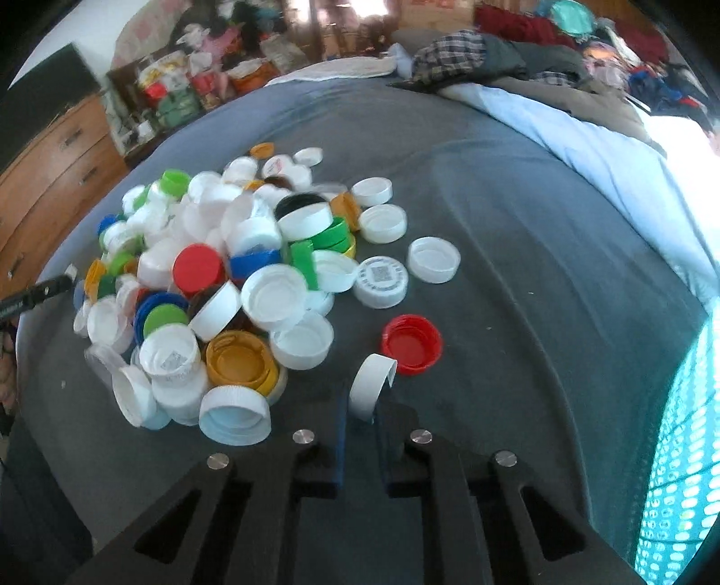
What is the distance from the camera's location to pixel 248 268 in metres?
0.131

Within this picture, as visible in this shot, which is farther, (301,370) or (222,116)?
(222,116)

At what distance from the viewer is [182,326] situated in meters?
0.112

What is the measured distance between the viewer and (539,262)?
176mm

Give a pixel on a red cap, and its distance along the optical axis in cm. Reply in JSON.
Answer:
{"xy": [411, 344], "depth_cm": 14.0}

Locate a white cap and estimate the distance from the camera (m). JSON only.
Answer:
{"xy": [371, 387], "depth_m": 0.108}

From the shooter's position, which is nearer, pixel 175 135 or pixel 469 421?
pixel 469 421

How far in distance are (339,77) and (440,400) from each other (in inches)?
34.03

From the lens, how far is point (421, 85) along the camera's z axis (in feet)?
1.567

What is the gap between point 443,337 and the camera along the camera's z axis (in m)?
0.145

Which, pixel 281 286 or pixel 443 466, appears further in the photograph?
pixel 281 286

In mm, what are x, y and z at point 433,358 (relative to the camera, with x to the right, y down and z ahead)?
(39, 24, 132)

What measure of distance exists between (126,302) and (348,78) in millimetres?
789

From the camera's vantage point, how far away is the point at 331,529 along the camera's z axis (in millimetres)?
93

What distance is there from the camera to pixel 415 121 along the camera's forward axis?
1.119ft

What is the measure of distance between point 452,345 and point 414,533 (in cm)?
9.8

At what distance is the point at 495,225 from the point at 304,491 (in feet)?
0.726

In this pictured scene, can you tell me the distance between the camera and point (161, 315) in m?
0.117

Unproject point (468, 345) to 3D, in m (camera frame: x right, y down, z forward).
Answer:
(0.062, 0.019, 0.142)
